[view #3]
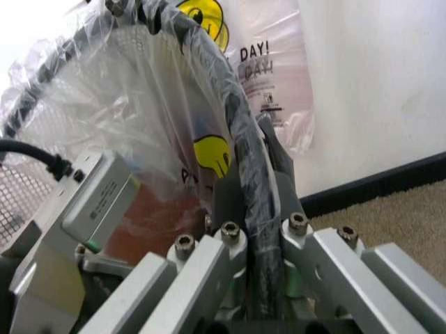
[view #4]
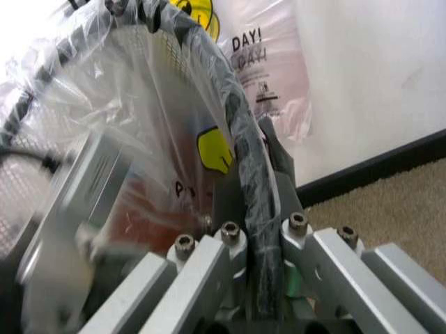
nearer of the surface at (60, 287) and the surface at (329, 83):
surface at (60, 287)
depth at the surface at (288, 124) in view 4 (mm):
353
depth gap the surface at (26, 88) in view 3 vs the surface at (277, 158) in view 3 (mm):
31
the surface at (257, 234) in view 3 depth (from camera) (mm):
89
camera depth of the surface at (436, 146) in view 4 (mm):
430
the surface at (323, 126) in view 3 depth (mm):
421
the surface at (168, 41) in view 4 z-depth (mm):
124
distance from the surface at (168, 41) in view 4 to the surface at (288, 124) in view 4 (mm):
265
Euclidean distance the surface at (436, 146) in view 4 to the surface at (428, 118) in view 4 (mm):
55
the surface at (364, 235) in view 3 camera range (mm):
449
